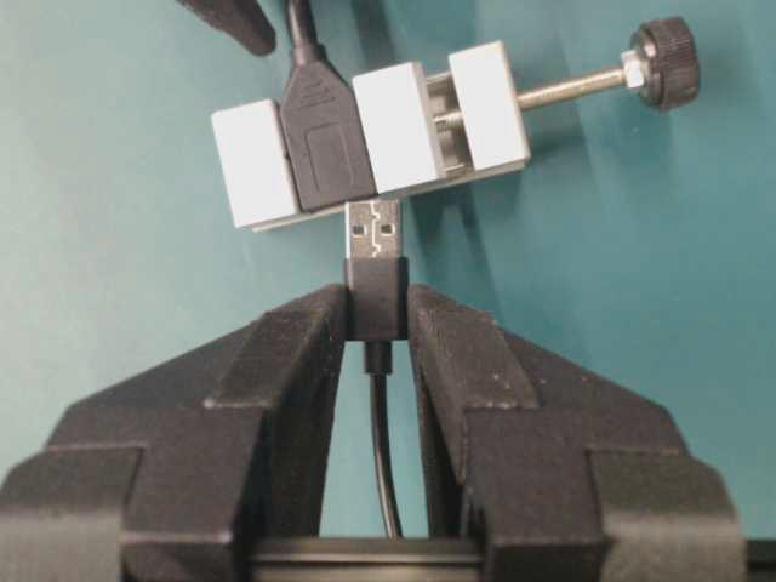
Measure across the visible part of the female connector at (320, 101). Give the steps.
Actual span: about 1.5 cm
Endpoints: (279, 111), (353, 94)
Span in pixels = sqrt((353 - 279)^2 + (111 - 94)^2) = 76 px
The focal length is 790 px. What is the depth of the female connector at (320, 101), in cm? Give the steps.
Distance = focal length * actual span / span in pixels = 790 * 1.5 / 76 = 15.6 cm
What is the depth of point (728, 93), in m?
0.163
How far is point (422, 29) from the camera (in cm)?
17.2
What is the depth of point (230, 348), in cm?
10.5
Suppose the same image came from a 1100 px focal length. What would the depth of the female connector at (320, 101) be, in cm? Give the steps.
Distance = focal length * actual span / span in pixels = 1100 * 1.5 / 76 = 21.7 cm
